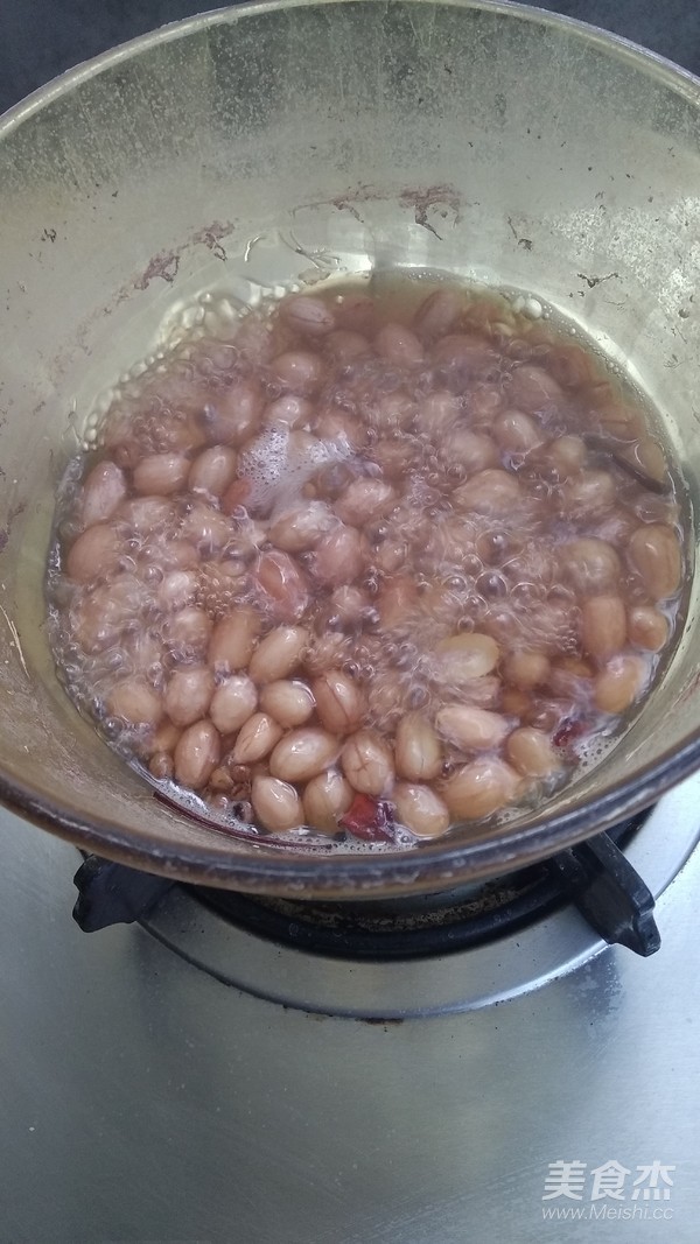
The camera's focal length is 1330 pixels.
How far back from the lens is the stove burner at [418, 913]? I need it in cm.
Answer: Approx. 40 centimetres
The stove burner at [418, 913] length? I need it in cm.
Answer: Approx. 17 centimetres
